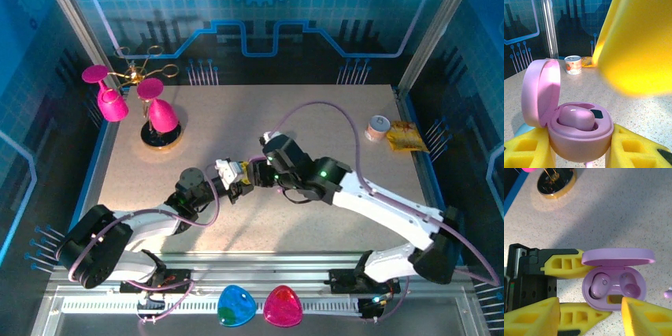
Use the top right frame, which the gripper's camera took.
the depth at the spot at pixel (x=568, y=97)? A rough figure will do. Close to 455 millimeters.
Tell me which of the spot at pixel (x=595, y=73) and the light purple charging case at (x=581, y=138) is more distant from the lens. The spot at pixel (x=595, y=73), by depth.
Which is nearer to the camera, would you say: the spot at pixel (x=556, y=120) or the spot at pixel (x=509, y=102)? It looks like the spot at pixel (x=556, y=120) is nearer.
the spot at pixel (x=558, y=60) or the spot at pixel (x=515, y=67) nearer to camera Pretty sure it's the spot at pixel (x=515, y=67).
